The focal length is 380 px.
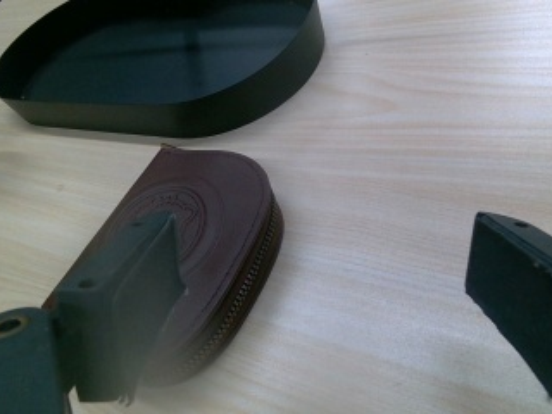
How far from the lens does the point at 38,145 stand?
0.971ft

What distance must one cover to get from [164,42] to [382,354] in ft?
0.987

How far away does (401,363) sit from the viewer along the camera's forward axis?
0.136 metres

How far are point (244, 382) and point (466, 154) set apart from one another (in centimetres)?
14.3

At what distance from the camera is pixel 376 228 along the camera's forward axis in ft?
0.555

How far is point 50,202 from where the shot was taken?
0.251 m

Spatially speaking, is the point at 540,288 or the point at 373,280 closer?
the point at 540,288

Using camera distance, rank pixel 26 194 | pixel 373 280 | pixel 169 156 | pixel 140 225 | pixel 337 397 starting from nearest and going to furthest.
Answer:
pixel 140 225 < pixel 337 397 < pixel 373 280 < pixel 169 156 < pixel 26 194

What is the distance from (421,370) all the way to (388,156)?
4.01 inches

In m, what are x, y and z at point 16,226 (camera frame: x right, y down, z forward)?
(-0.168, 0.013, 0.248)

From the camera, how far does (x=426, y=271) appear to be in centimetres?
15.1

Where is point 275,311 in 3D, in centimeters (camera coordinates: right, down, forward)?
(0.0, 4.5, 16.2)

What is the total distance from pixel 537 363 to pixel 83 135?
0.300 metres

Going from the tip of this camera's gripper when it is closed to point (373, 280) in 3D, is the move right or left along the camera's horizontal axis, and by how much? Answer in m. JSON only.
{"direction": "right", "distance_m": 0.028}

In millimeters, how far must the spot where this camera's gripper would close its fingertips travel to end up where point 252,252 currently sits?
51

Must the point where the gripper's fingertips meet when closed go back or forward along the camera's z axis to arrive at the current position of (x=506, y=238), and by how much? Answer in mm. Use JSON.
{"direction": "back", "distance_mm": 32}

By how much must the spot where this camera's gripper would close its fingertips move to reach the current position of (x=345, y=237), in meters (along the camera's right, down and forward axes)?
(0.019, 0.007, 0.059)

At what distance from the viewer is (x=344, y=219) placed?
177 mm

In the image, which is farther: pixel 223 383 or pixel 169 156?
pixel 169 156

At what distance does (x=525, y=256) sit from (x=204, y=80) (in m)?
0.246

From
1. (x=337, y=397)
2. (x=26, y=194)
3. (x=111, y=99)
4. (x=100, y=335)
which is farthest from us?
(x=111, y=99)

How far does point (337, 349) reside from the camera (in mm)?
146

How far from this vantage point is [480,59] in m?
0.206

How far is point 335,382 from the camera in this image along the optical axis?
13.9 cm

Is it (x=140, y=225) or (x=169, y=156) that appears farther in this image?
(x=169, y=156)

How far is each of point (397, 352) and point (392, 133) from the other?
11.1cm

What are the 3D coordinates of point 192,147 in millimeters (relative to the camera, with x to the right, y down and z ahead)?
(-53, -38, 239)
